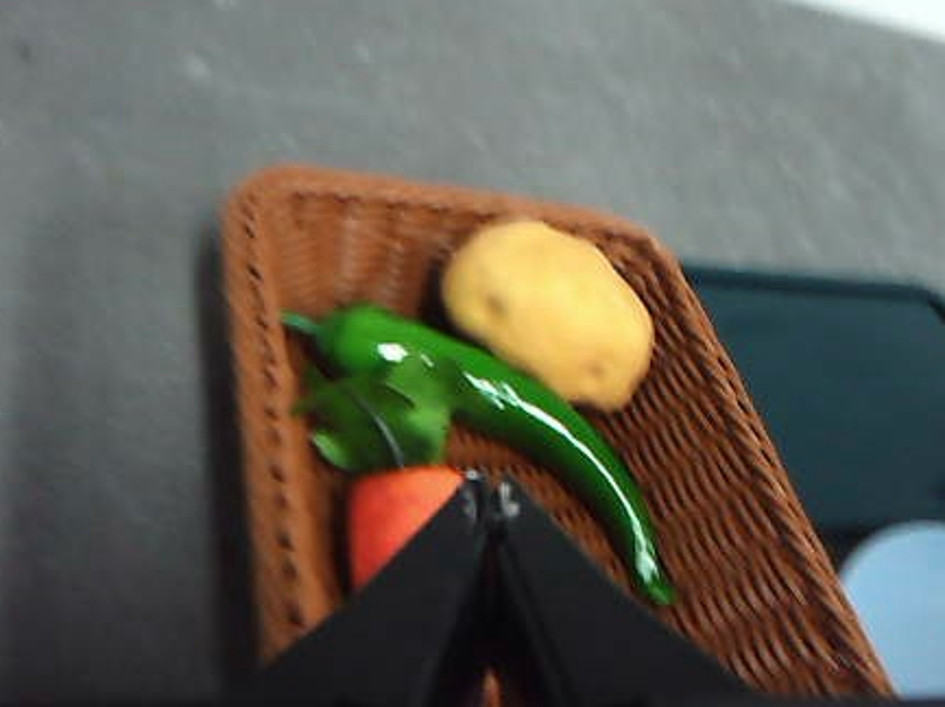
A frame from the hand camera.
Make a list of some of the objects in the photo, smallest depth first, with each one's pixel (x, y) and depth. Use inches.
- red tomato: [385, 509], 12.0 in
- green chili pepper: [494, 398], 14.5 in
- yellow potato: [548, 302], 14.6 in

